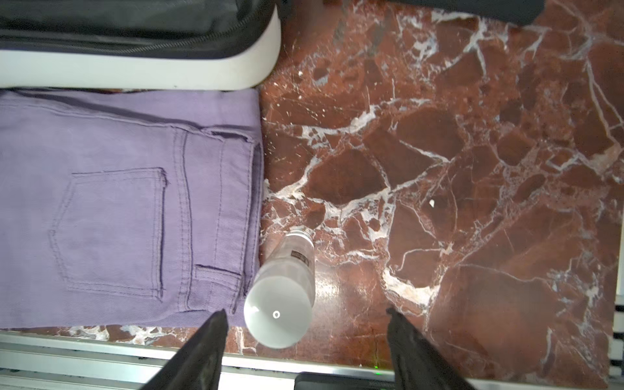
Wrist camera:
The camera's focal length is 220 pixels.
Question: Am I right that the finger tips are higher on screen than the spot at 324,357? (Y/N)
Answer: Y.

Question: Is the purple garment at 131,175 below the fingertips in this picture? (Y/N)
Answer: N.

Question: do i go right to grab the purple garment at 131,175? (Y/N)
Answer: N

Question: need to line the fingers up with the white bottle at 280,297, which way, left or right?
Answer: Pretty sure it's left.

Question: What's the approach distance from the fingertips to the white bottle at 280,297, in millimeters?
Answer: 17 millimeters forward.

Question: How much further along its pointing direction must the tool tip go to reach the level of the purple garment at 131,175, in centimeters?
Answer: About 15.5 centimeters, forward only.

